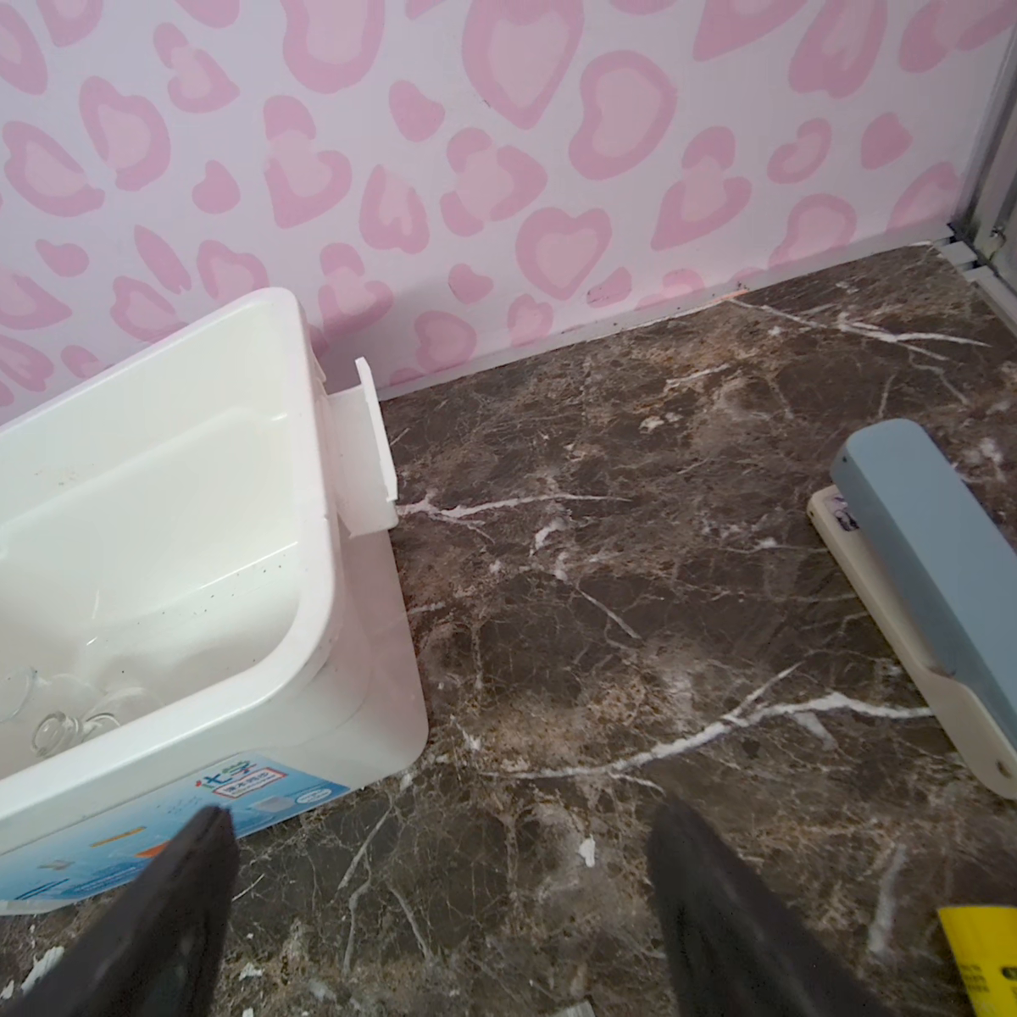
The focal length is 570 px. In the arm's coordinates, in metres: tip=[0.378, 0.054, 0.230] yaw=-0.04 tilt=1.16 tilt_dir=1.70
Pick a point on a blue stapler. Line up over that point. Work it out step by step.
Blue stapler: at (977, 607)
Spot straight below the gripper: (605, 930)
Error right in the picture ≈ 0.171 m
Error up in the picture ≈ 0.091 m
Picture right, in the arm's axes = (cos(yaw), sin(yaw)) = (cos(-0.04), sin(-0.04)) = (0.999, -0.040)
Picture up, in the arm's axes = (-sin(yaw), cos(yaw)) = (0.040, 0.999)
Move = error right * picture right + error up * picture up = 0.171 * (0.999, -0.040) + 0.091 * (0.040, 0.999) = (0.174, 0.084) m
New position = tip + move = (0.378, 0.054) + (0.174, 0.084) = (0.552, 0.138) m
Distance to move = sqrt(0.174^2 + 0.084^2) = 0.193 m
Lined up to begin with (within 0.02 m)? 0.193 >= 0.02, so no
